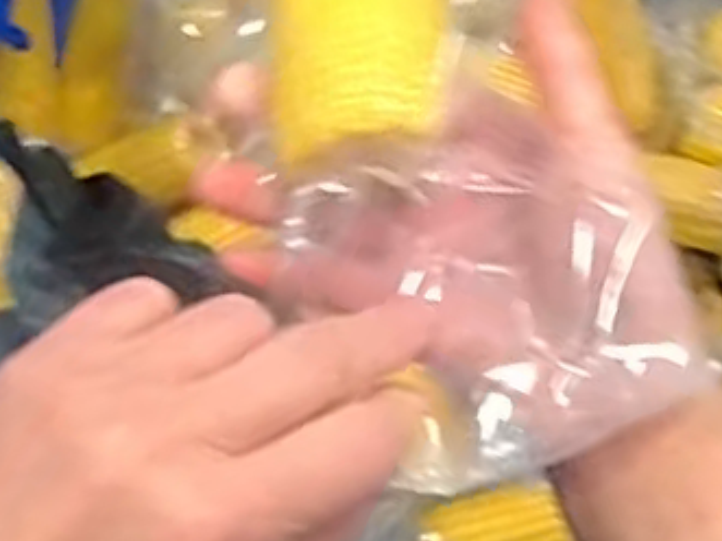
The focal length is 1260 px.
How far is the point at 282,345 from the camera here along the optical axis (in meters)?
0.30

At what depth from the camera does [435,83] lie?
1.071 ft

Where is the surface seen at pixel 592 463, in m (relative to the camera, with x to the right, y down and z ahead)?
(0.063, 0.052, 0.340)

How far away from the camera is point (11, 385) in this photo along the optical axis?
29.6cm

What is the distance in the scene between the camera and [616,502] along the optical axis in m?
0.33

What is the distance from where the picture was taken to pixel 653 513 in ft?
1.08

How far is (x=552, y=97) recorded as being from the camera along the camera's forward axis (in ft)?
1.10

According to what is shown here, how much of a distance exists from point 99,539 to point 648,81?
0.50m

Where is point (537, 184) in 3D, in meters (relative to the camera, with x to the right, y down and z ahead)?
(0.049, -0.024, 0.340)

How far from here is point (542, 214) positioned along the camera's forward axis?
34.0 cm

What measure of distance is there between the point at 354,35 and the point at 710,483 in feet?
0.48

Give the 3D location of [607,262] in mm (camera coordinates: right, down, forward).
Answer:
(64, -2, 320)

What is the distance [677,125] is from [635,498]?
0.40m

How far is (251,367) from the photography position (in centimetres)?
29.5

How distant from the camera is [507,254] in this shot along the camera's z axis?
1.137ft
